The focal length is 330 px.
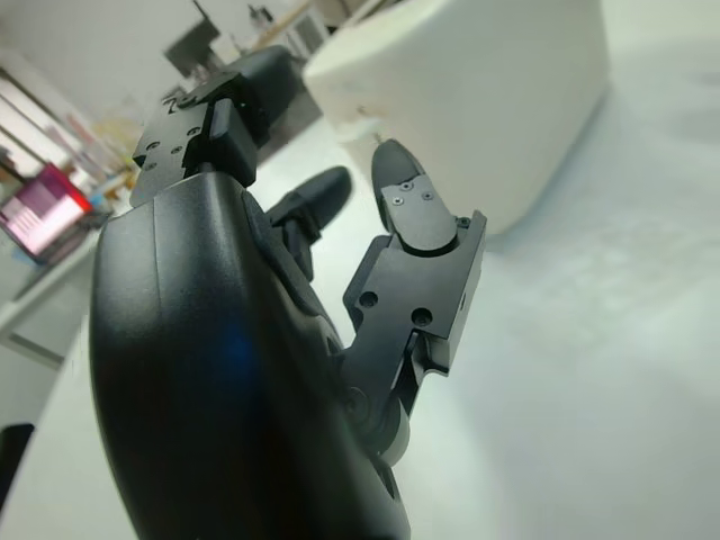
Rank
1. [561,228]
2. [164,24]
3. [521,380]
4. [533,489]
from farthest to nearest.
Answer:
[164,24] → [561,228] → [521,380] → [533,489]

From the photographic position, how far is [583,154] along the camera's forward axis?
25.5 centimetres

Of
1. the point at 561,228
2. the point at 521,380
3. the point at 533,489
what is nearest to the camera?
the point at 533,489

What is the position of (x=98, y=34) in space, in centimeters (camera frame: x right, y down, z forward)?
(-167.4, -150.0, 216.7)

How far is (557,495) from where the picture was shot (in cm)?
15.0

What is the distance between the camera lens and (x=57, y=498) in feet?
1.205

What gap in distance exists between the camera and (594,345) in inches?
6.99

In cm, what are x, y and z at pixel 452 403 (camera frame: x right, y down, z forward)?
(6.0, 8.4, 19.7)

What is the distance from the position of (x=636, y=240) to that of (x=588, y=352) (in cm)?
7.8

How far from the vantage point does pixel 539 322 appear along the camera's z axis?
0.654 feet

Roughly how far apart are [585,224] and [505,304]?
76 millimetres

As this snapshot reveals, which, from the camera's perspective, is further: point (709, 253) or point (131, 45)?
point (131, 45)

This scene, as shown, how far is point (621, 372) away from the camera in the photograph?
164 mm

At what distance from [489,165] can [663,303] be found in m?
0.117

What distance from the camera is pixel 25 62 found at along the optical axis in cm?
218.1

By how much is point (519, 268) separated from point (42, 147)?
330.0 centimetres

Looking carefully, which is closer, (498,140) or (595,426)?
(595,426)

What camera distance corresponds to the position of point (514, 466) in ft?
0.540

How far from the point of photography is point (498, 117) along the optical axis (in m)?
0.192

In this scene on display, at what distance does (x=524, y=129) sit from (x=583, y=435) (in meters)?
0.171

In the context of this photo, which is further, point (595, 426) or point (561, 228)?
point (561, 228)

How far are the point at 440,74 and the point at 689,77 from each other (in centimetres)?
22.9

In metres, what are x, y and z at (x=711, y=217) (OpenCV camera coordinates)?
(0.203, -0.024, 0.182)
